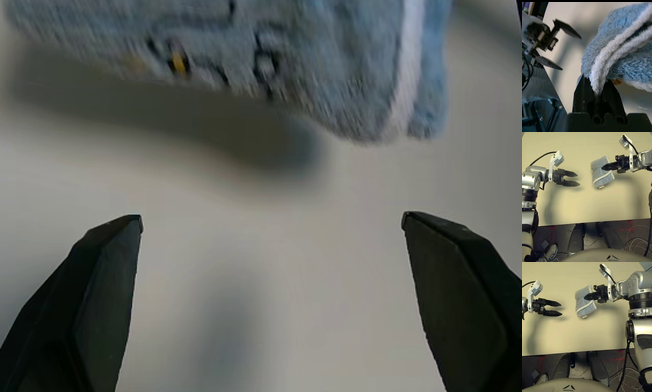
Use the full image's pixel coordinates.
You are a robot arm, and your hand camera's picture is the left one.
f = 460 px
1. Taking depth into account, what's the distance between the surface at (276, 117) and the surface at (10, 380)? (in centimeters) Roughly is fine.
About 21 cm.
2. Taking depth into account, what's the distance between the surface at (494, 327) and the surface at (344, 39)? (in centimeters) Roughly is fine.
About 11 cm.
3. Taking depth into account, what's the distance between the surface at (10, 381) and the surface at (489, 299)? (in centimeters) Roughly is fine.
About 8 cm.
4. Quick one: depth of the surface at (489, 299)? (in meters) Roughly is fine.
About 0.08 m.
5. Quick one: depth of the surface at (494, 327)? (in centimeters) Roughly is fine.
About 8 cm.
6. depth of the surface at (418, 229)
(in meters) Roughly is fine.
About 0.11 m.
